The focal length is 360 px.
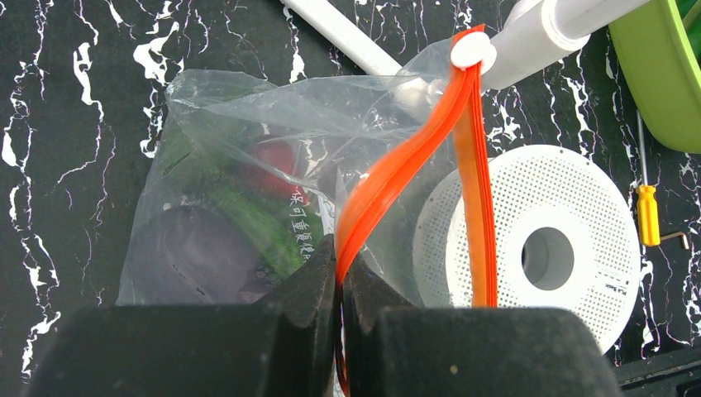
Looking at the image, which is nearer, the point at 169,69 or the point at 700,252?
the point at 169,69

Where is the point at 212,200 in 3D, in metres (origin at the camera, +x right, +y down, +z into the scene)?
(-0.109, -0.001, 0.295)

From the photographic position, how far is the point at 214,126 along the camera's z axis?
28.1cm

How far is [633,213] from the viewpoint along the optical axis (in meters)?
0.411

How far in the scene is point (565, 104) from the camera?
0.401 m

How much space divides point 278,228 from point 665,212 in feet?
1.510

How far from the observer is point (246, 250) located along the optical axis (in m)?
0.290

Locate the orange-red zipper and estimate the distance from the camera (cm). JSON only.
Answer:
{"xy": [397, 169], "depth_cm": 11.4}

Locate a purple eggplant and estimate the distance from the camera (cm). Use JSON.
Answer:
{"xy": [177, 251], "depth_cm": 29.3}

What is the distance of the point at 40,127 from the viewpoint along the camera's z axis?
282 mm

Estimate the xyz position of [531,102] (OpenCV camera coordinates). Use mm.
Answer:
(206, -110, 391)

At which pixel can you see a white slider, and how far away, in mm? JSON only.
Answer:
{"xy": [473, 51], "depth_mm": 134}

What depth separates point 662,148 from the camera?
0.430m

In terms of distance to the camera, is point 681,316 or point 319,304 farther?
point 681,316

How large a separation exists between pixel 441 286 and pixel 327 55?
9.25 inches

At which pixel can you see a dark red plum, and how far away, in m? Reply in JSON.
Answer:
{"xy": [277, 156], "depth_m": 0.249}

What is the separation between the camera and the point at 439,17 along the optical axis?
37.2 centimetres

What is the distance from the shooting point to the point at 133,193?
295 mm

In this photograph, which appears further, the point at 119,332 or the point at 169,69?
the point at 169,69

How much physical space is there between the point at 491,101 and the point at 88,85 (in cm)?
37.9

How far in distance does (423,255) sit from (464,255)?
4.8 cm
